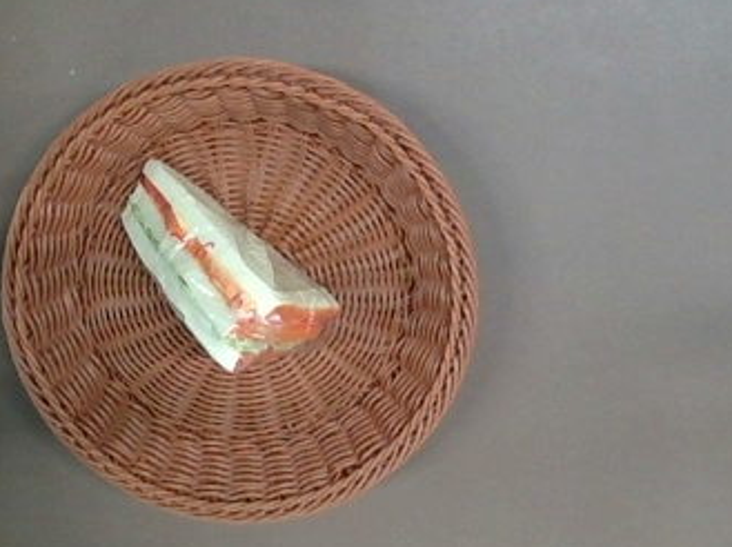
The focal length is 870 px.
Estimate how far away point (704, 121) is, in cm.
56.1
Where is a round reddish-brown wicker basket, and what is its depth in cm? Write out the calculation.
Position in the image: (319, 392)
Endpoints: (1, 290), (477, 290)
Size in pixels = 477 − 1 = 476 px
Actual size ≈ 29.4 cm
Distance from the camera = focal length × actual size ÷ size in pixels = 870 × 29.4 ÷ 476 = 53.7 cm
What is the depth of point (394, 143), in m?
0.512
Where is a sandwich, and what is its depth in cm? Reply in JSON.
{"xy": [223, 265], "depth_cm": 47.6}
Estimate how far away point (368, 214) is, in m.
0.562
